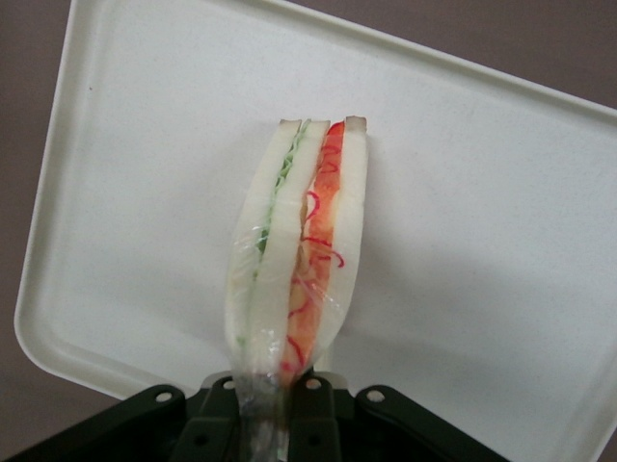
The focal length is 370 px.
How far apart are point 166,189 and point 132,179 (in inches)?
0.90

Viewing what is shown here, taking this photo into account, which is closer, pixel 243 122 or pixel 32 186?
pixel 243 122

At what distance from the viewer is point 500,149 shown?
211 mm

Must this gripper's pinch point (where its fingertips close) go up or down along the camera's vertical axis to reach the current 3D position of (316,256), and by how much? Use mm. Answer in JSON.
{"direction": "up", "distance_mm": 44}

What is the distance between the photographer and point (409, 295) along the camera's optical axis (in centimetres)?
23.0

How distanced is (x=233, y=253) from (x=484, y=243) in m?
0.153

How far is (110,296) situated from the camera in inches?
9.92

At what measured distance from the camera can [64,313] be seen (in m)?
0.257

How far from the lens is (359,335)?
9.37 inches

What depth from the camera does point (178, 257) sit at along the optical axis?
24.2 cm

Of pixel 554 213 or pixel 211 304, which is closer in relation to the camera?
pixel 554 213

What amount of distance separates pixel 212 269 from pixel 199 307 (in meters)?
0.029

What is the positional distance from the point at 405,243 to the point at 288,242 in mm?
106

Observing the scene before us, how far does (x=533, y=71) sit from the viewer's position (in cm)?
20.3

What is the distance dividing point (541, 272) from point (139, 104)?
262 mm

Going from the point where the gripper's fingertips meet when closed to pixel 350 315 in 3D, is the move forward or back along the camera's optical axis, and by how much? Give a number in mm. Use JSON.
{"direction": "forward", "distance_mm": 73}

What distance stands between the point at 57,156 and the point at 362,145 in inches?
7.62

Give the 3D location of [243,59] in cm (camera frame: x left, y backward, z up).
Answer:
(3.9, -21.7, 10.3)

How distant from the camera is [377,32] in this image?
20.5 cm

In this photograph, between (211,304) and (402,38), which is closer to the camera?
(402,38)

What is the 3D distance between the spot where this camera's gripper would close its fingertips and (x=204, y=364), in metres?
0.114

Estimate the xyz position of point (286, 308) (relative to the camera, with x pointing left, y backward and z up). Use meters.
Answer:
(0.009, -0.131, -0.025)

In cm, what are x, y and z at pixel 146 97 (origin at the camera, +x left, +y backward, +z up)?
(10.0, -22.6, 8.4)

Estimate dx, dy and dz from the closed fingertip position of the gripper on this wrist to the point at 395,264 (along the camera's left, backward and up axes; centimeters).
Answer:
(-6.4, -6.4, 3.5)

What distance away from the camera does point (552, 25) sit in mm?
198
